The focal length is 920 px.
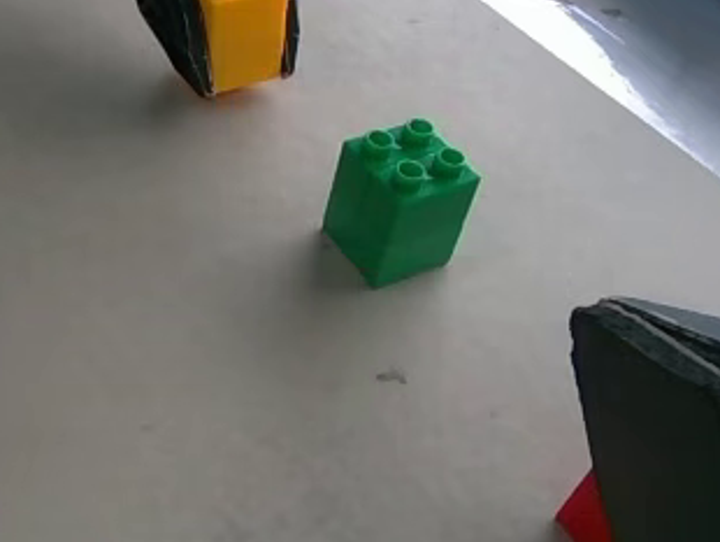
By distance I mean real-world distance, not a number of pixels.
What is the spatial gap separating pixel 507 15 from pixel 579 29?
0.032 meters

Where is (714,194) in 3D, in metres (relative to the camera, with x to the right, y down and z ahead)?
(0.127, -0.029, 0.359)

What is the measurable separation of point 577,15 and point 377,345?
22.8cm

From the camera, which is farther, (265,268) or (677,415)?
(265,268)

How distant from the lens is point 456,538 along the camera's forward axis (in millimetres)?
236

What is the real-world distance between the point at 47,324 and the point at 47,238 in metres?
0.034

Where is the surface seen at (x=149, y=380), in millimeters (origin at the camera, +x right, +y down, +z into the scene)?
(-57, 30, 245)

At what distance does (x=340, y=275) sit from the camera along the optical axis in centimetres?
28.8

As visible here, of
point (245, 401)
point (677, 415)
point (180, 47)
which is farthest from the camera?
point (180, 47)

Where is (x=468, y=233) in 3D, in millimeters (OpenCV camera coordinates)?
(34, -13, 314)

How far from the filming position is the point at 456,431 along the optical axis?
25.8 centimetres

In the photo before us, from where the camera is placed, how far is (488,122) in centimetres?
35.9

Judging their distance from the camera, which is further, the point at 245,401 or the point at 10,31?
the point at 10,31

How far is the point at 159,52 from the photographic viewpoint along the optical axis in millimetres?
344

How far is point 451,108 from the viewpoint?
36.0 cm

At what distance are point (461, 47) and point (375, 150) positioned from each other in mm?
139

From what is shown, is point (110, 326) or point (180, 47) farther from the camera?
point (180, 47)

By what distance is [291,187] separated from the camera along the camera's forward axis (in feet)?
1.015

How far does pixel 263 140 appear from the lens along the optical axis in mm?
322

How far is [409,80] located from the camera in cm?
36.7

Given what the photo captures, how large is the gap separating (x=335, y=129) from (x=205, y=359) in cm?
11.7

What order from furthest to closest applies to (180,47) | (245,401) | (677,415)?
1. (180,47)
2. (245,401)
3. (677,415)

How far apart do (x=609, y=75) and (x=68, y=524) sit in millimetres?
293
